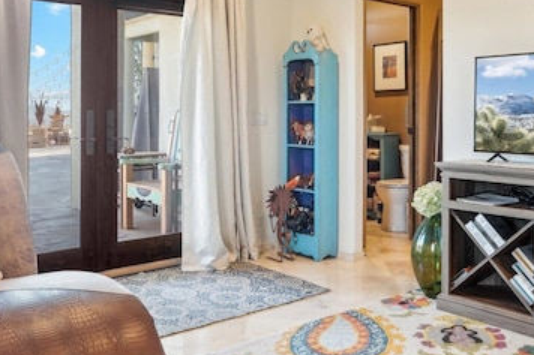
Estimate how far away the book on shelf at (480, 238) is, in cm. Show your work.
Opposite edges: (466, 223), (491, 254)
Actual size ≈ 20.9 cm
Apparent size = √((491 - 466)² + (254 - 223)²) = 40 px
Focal length ≈ 580 px
Distance from the camera = focal length × actual size / apparent size = 580 × 20.9 / 40 = 303.1 cm
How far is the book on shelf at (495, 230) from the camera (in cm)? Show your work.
Opposite edges: (477, 214), (504, 244)
Actual size ≈ 20.8 cm
Apparent size = √((504 - 477)² + (244 - 214)²) = 40 px
Distance from the camera = focal length × actual size / apparent size = 580 × 20.8 / 40 = 301.6 cm
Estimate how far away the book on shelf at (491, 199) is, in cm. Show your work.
Opposite edges: (457, 197), (516, 203)
Actual size ≈ 30.9 cm
Apparent size = √((516 - 457)² + (203 - 197)²) = 59 px
Distance from the camera = focal length × actual size / apparent size = 580 × 30.9 / 59 = 303.8 cm
